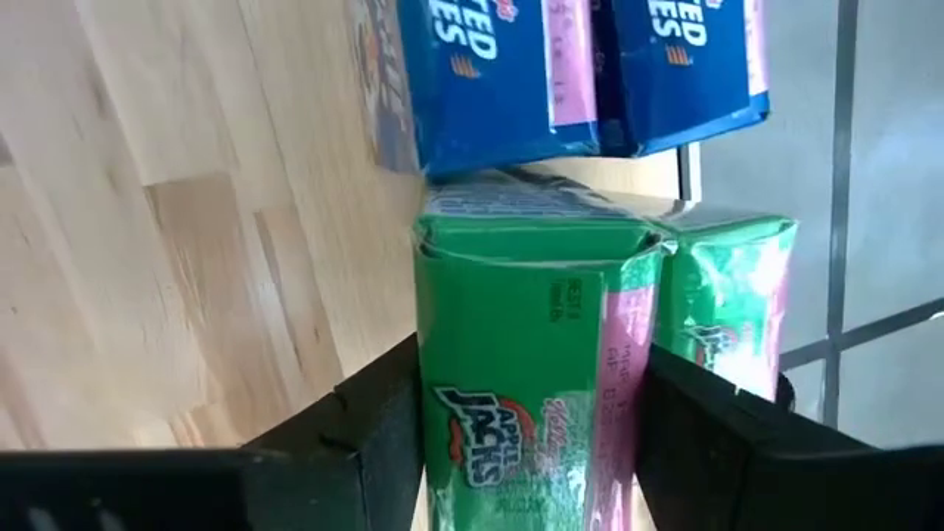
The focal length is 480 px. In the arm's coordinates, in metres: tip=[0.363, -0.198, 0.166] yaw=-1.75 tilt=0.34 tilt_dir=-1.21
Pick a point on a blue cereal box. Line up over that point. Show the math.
Blue cereal box: at (496, 52)
Spot straight below the gripper: (526, 349)
Gap right in the image ≈ -0.007 m
Gap up in the image ≈ 0.064 m
Image right, in the arm's axes = (cos(yaw), sin(yaw)) = (cos(-1.75), sin(-1.75)) = (-0.178, -0.984)
Image up, in the arm's axes = (-sin(yaw), cos(yaw)) = (0.984, -0.178)
Move = gap right × image right + gap up × image up = -0.007 × (-0.178, -0.984) + 0.064 × (0.984, -0.178) = (0.064, -0.005) m
Target = tip + move = (0.363, -0.198) + (0.064, -0.005) = (0.427, -0.203) m
Length of the move = √(0.064² + (-0.005)²) = 0.064 m
Already lined up (within 0.02 m)? 0.064 ≥ 0.02, so no
